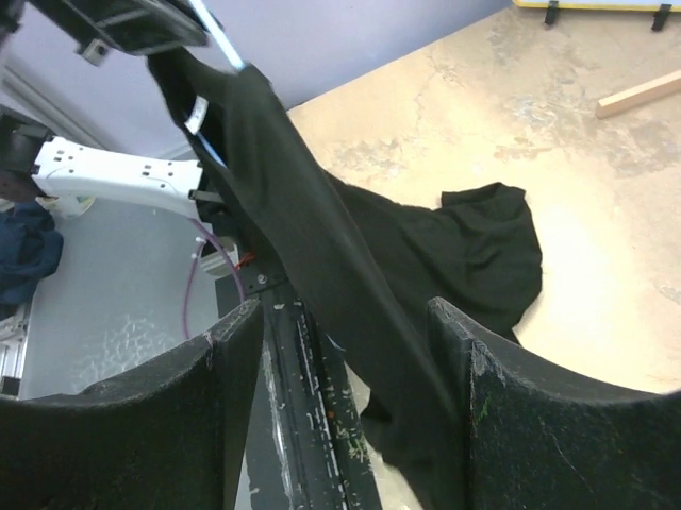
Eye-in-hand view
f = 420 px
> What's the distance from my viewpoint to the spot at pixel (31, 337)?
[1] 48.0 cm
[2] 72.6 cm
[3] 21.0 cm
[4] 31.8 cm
2
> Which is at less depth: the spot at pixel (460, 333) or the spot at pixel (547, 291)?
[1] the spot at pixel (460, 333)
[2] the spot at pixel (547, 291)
1
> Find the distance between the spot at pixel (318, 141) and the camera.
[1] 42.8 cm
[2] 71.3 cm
2
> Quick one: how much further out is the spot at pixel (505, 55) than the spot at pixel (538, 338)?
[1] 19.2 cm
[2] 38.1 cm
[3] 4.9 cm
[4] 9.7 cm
1
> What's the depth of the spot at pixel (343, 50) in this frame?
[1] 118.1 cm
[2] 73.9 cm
2
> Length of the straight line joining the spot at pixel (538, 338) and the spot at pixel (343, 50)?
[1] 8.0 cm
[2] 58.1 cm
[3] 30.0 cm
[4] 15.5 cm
2
